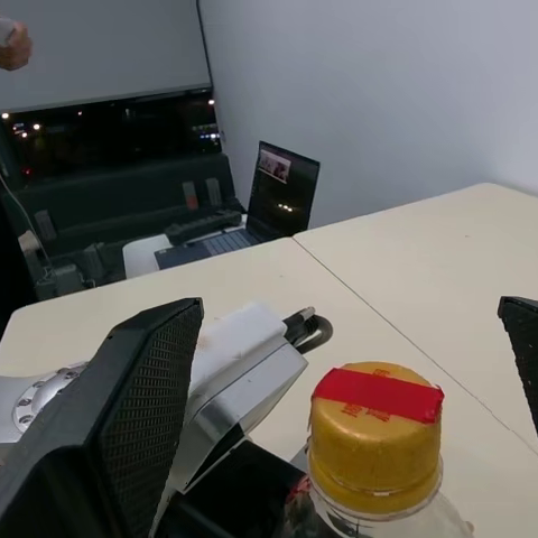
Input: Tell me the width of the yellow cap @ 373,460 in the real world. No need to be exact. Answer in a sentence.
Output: The yellow cap @ 373,460 is approximately 29 millimetres in width.
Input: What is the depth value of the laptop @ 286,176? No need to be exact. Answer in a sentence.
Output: From where the picture was taken, the laptop @ 286,176 is about 938 millimetres away.
